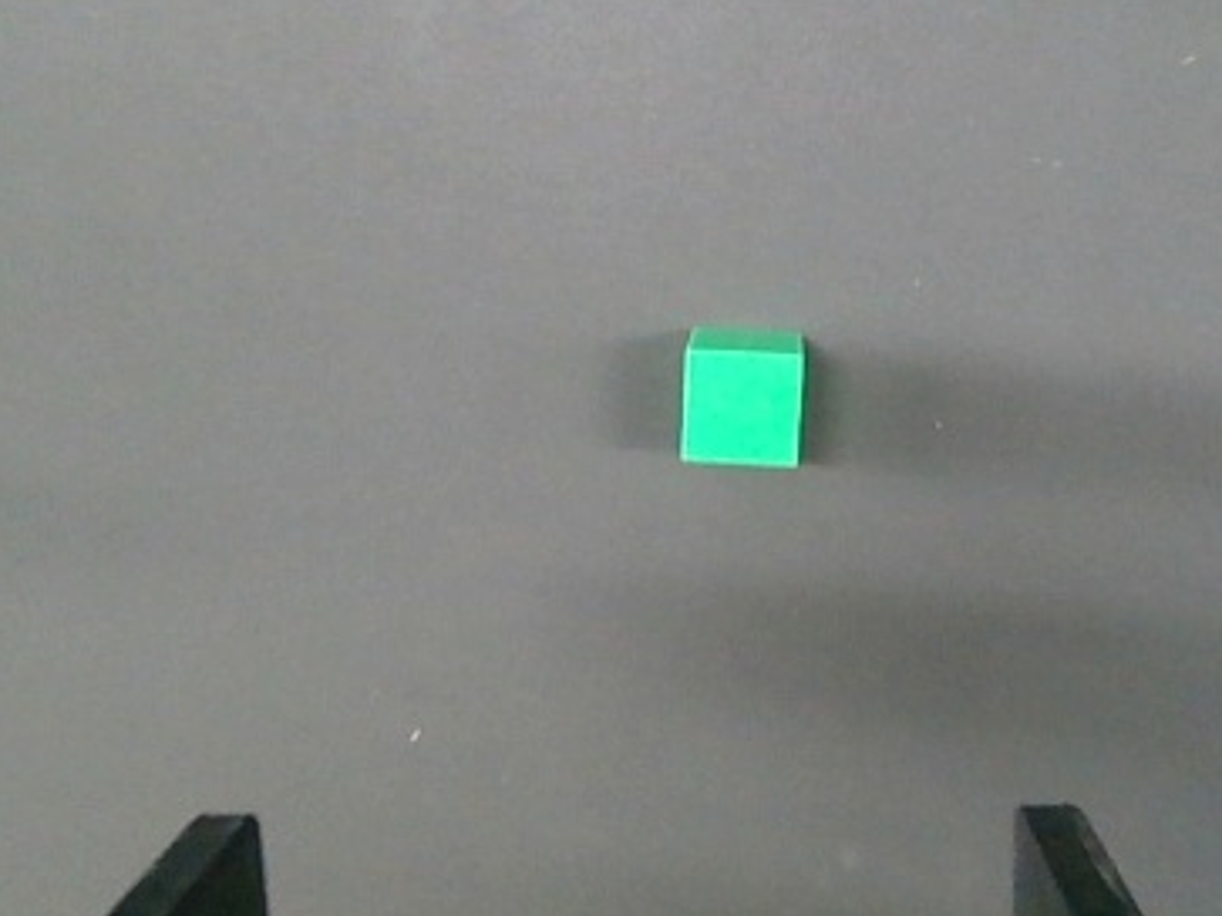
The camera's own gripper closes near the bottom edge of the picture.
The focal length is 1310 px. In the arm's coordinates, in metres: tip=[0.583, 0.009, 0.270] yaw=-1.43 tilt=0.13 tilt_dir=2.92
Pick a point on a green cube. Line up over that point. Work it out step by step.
Green cube: at (742, 388)
Where the gripper would land: (727, 450)
Gap right in the image ~ 0.005 m
Gap up in the image ~ 0.019 m
Image right, in the arm's axes = (cos(yaw), sin(yaw)) = (cos(-1.43), sin(-1.43)) = (0.140, -0.990)
Image up, in the arm's axes = (-sin(yaw), cos(yaw)) = (0.990, 0.140)
Move = gap right * image right + gap up * image up = 0.005 * (0.140, -0.990) + 0.019 * (0.990, 0.140) = (0.020, -0.002) m
New position = tip + move = (0.583, 0.009) + (0.020, -0.002) = (0.603, 0.007) m
Length of the move = sqrt(0.020**2 + (-0.002)**2) = 0.02010 m
Already lined up (within 0.02 m)? 0.02010 >= 0.02, so no
